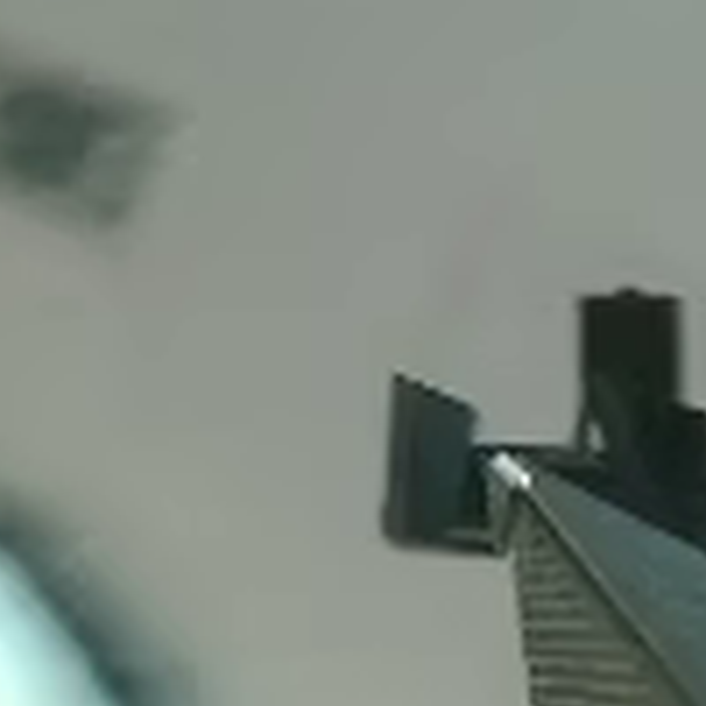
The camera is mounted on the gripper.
Prompt: Give me the range from the camera to point (x=10, y=137). (in inches) Just the number.
Response: 15.9

Prompt: Give me the range from the camera to point (x=483, y=391). (in inches) Just the number.
Response: 15.0

Prompt: Give me the range from the camera to point (x=504, y=88). (in inches) Just the number.
Response: 15.0

Prompt: Give me the range from the camera to point (x=420, y=582). (in inches) Just the number.
Response: 14.9

Prompt: Give me the range from the camera to point (x=17, y=420). (in inches) Just the number.
Response: 15.9

